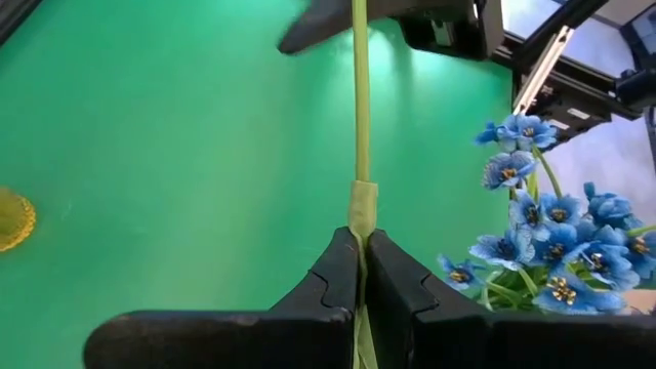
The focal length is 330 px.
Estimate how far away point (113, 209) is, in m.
0.369
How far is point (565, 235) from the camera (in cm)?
17.2
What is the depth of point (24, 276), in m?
0.328
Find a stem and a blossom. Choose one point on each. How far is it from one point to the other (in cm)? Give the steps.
Stem: at (637, 232), depth ~ 17.9 cm
Blossom: at (508, 167), depth ~ 18.7 cm
Difference across the image ~ 7.5 cm
Depth difference = 18.7 - 17.9 = 0.8 cm
Total distance = sqrt(difference across the image**2 + depth difference**2) = sqrt(7.5**2 + 0.8**2) = 7.5 cm
